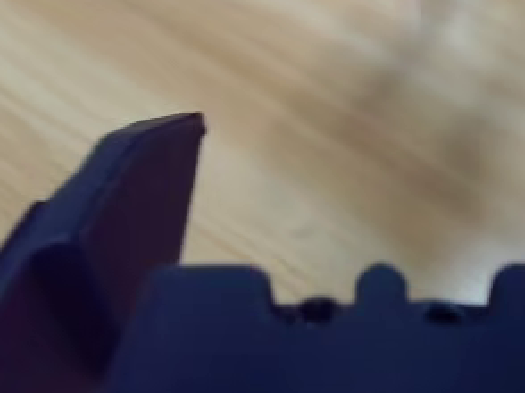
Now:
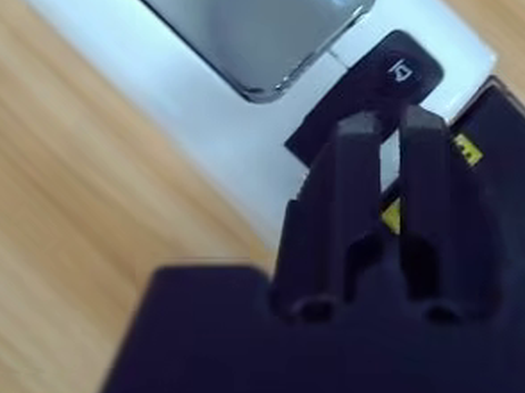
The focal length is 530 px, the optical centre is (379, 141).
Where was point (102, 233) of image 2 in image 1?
[161, 9]
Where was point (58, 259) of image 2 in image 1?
[123, 46]
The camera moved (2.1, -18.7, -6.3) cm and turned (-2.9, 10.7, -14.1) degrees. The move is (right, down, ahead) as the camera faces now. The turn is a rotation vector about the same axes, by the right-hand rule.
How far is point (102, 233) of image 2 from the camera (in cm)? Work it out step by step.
Match in image 1: (161, 9)
Lens distortion: small
With the camera's turn undone = (161, 9) rotated by (2.9, -10.7, 14.1) degrees = (79, -102)
Parallax in y = -102 - 233 = -335 px
Pixels from centre = -102 - 141 = -243 px
Depth = (focal length * move down - pixels from centre * move ahead) / parallax = (530 * (-18.7) - (-243) * (-6.3)) / (-335) = (-9911 - 1530.9) / (-335) = -11441.9 / (-335) = 34.2 cm
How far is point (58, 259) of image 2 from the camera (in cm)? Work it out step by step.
Match in image 1: (123, 46)
Lens distortion: small
With the camera's turn undone = (123, 46) rotated by (2.9, -10.7, 14.1) degrees = (24, -75)
Parallax in y = -75 - 259 = -334 px
Pixels from centre = -75 - 141 = -216 px
Depth = (focal length * move down - pixels from centre * move ahead) / parallax = (530 * (-18.7) - (-216) * (-6.3)) / (-334) = (-9911 - 1360.8) / (-334) = -11271.8 / (-334) = 33.7 cm
